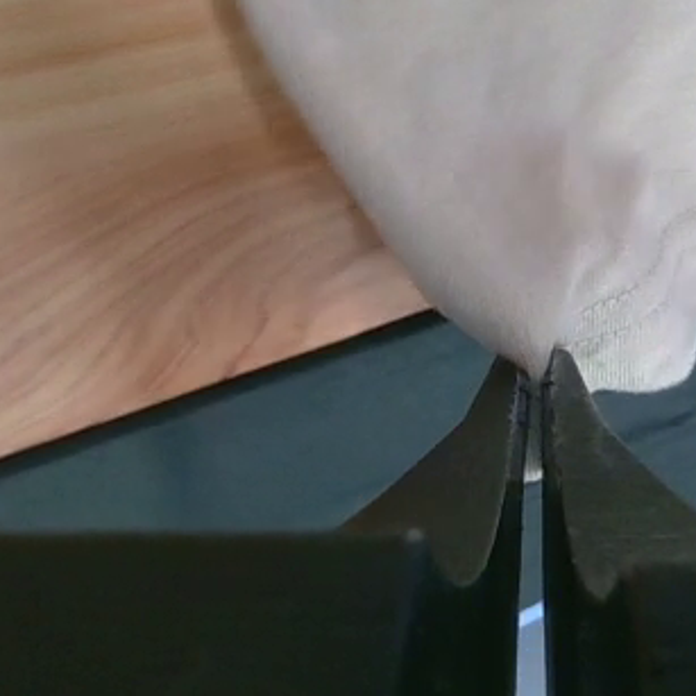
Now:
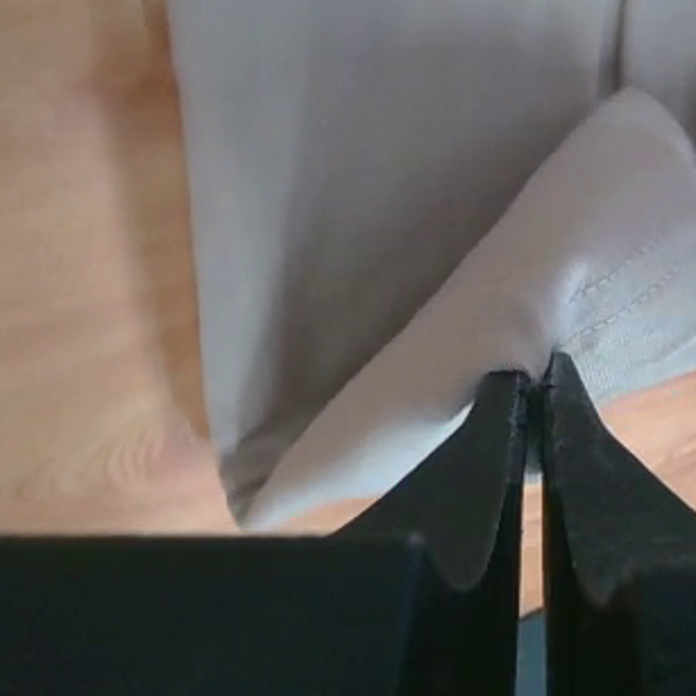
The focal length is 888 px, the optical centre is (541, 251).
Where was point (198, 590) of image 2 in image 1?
on the gripper
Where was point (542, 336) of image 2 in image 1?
moved
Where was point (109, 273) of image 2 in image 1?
out of view
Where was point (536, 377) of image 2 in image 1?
on the gripper
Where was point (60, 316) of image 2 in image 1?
out of view
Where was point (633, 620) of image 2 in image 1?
on the gripper
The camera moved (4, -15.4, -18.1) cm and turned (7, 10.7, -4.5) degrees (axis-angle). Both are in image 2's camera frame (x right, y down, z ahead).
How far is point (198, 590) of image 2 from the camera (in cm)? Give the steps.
Match in image 1: it moves with the camera, so can't triangulate
Estimated depth ~ 3.2 cm
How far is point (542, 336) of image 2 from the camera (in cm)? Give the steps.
Match in image 1: it moved, so can't triangulate
Estimated depth ~ 16.0 cm
